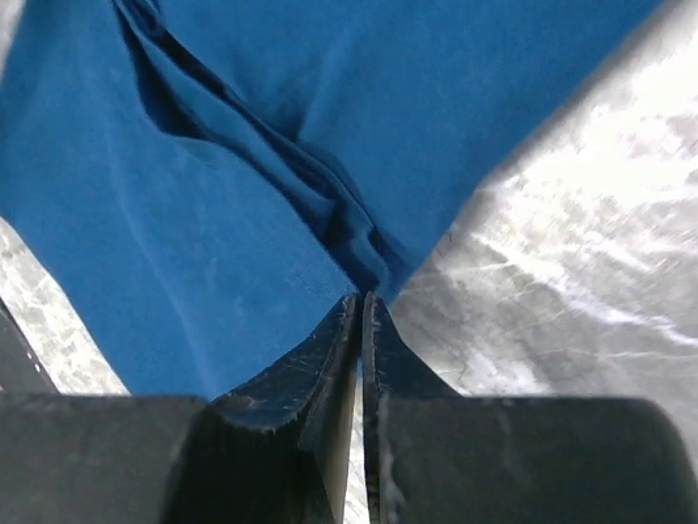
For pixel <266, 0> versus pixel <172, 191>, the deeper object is pixel <172, 191>.
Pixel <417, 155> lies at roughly sixteen centimetres from the camera.
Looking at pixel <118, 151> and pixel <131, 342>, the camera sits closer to pixel <118, 151>.
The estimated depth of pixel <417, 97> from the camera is fifteen centimetres.
